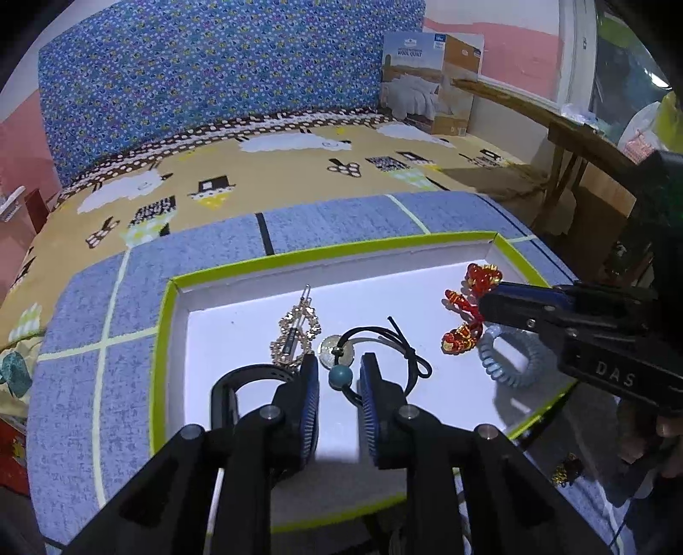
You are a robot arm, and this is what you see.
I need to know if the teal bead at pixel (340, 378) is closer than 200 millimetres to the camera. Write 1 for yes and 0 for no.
1
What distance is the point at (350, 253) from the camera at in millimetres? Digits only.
187
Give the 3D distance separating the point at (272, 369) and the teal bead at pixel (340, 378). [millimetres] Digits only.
37
